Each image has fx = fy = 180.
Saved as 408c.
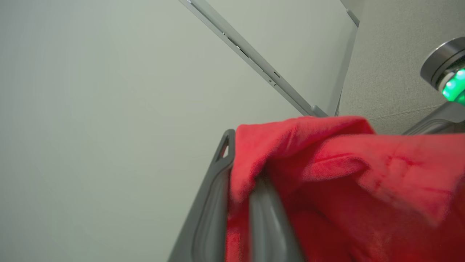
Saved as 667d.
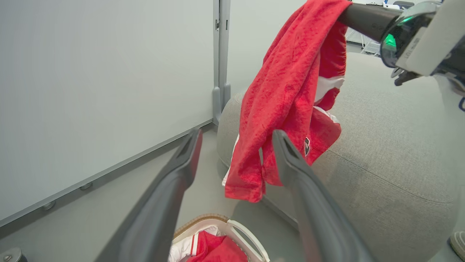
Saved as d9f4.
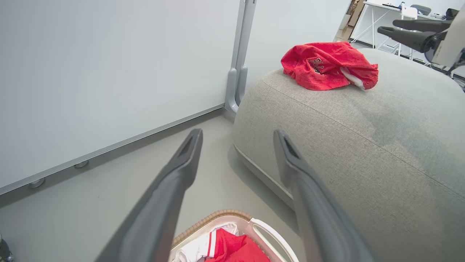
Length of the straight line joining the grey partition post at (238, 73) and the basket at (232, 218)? 0.574 m
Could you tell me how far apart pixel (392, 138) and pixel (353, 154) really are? 0.070 m
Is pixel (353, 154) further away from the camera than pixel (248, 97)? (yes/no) No
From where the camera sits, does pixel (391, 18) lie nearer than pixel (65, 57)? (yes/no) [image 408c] No
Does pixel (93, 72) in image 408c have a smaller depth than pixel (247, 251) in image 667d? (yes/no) No
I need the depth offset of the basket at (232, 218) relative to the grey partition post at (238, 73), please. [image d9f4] -0.400 m
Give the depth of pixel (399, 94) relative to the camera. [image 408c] 0.411 m
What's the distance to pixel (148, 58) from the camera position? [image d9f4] 0.468 m
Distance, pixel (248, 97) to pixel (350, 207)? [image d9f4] 0.330 m
